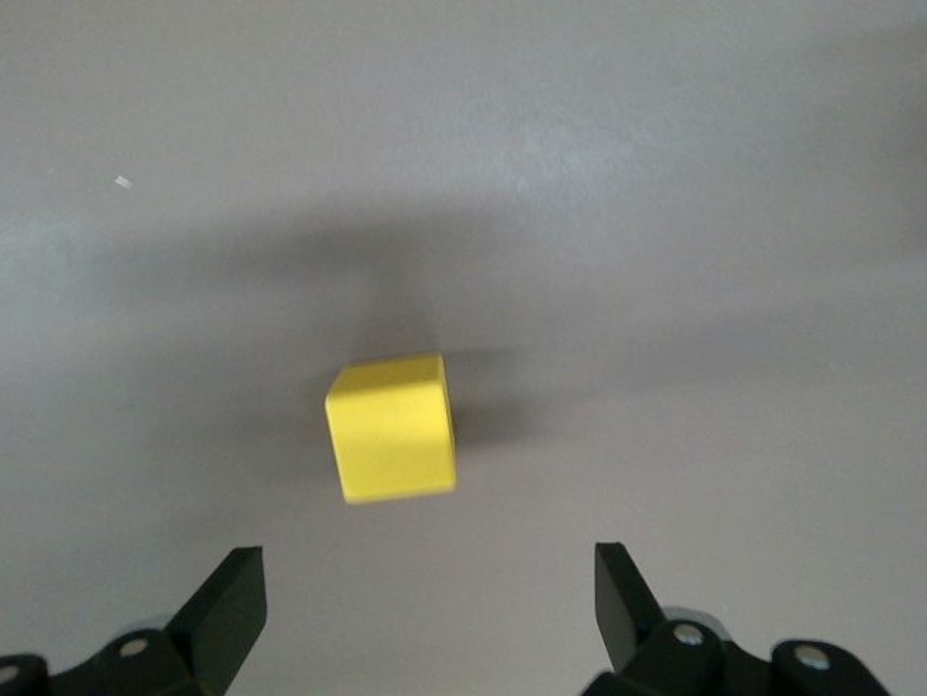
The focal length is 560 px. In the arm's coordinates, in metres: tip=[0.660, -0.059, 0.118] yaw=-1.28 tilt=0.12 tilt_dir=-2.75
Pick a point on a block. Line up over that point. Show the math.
Block: at (393, 427)
Spot straight below the gripper: (437, 449)
Offset right in the picture ≈ -0.019 m
Offset up in the picture ≈ 0.011 m
Picture right, in the arm's axes = (cos(yaw), sin(yaw)) = (cos(-1.28), sin(-1.28)) = (0.287, -0.958)
Picture up, in the arm's axes = (-sin(yaw), cos(yaw)) = (0.958, 0.287)
Move = offset right × picture right + offset up × picture up = -0.019 × (0.287, -0.958) + 0.011 × (0.958, 0.287) = (0.005, 0.021) m
New position = tip + move = (0.660, -0.059) + (0.005, 0.021) = (0.665, -0.038) m
Length of the move = √(0.005² + 0.021²) = 0.022 m
Lined up to begin with (within 0.02 m)? 0.022 ≥ 0.02, so no
